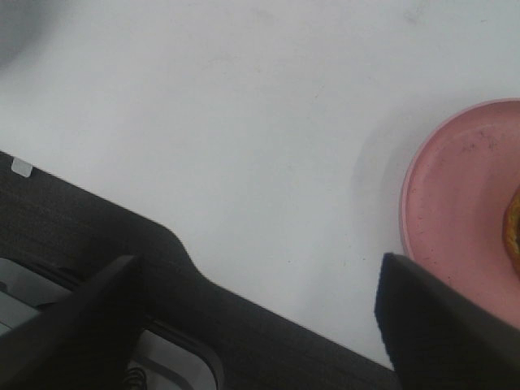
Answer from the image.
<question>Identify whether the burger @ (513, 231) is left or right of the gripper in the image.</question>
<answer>Right</answer>
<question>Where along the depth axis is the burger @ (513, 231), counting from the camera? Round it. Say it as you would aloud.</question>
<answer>Thirty-one centimetres</answer>
